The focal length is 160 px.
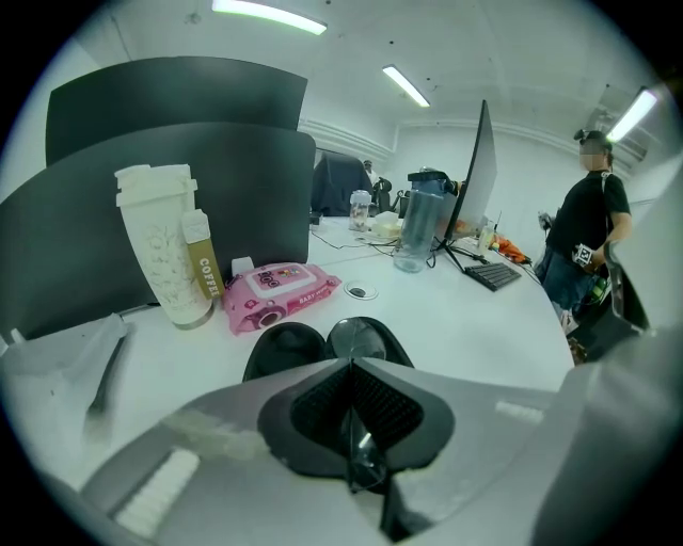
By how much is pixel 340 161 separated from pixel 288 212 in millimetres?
959

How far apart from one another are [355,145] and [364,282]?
3469 mm

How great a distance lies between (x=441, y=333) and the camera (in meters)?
0.225

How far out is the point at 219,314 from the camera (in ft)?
0.649

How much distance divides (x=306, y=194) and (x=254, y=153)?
0.341 ft

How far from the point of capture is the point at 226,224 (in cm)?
19.7

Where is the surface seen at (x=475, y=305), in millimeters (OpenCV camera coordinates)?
(294, 65, 302)

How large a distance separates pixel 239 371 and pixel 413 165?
4.072 metres

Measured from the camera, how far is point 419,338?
0.698 feet

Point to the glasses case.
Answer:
(286, 347)

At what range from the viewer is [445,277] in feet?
1.338

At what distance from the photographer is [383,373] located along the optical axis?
8.2cm

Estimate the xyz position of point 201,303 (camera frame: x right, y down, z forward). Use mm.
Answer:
(-185, 35, 166)

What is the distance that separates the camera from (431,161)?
2633 millimetres

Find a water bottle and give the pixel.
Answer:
[417,222]

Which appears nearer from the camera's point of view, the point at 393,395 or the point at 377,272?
the point at 393,395

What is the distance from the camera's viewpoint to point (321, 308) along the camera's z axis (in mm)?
246

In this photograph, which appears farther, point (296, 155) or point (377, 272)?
point (377, 272)

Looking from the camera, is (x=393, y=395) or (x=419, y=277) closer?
(x=393, y=395)
